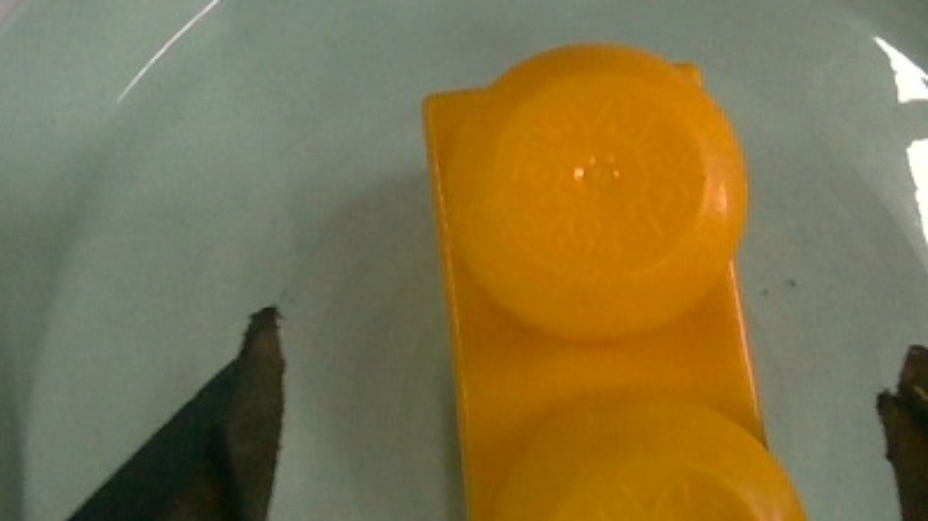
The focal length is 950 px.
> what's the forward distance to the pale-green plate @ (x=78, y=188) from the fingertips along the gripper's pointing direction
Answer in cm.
4 cm
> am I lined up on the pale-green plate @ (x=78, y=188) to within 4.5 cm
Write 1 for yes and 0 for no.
0
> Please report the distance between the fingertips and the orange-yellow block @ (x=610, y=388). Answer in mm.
13 mm
